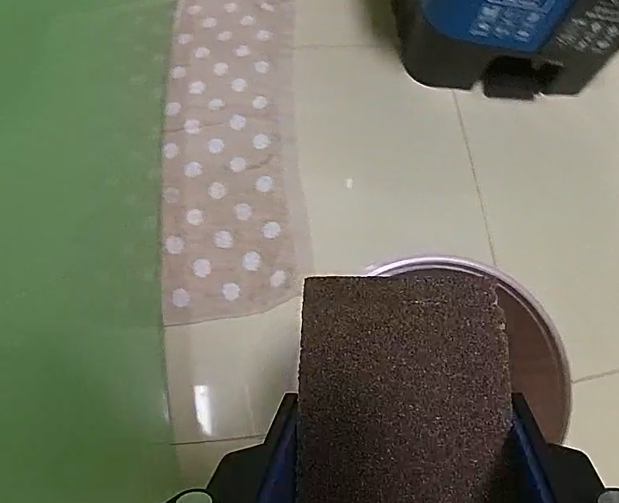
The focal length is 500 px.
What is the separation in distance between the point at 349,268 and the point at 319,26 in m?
0.436

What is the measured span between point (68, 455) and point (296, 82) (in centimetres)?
63.5

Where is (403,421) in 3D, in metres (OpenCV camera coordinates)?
(0.019, 0.036, 0.100)

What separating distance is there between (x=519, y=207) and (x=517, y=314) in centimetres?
39.7

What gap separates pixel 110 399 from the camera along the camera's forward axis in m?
0.369

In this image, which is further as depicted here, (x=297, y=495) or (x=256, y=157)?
(x=256, y=157)

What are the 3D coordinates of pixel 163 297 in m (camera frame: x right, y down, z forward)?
(-0.194, 0.057, 0.635)

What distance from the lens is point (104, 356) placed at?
373 millimetres

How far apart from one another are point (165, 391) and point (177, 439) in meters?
0.068

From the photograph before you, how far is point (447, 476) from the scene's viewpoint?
93 millimetres

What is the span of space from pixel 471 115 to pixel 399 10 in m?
0.228

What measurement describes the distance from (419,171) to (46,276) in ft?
1.812

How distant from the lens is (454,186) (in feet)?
2.310

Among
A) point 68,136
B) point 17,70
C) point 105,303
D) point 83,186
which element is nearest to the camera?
point 17,70

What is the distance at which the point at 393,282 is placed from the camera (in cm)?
11.4

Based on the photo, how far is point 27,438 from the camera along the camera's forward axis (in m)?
0.223

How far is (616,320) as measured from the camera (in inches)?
25.26

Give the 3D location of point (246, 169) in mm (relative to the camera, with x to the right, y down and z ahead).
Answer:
(-91, -117, 701)

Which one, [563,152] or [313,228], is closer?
[313,228]

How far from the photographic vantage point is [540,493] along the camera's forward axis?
0.236ft

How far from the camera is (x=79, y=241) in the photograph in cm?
35.0

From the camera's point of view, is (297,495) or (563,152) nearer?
(297,495)

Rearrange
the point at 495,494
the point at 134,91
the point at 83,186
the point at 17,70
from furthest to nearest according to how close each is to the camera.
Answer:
the point at 134,91
the point at 83,186
the point at 17,70
the point at 495,494
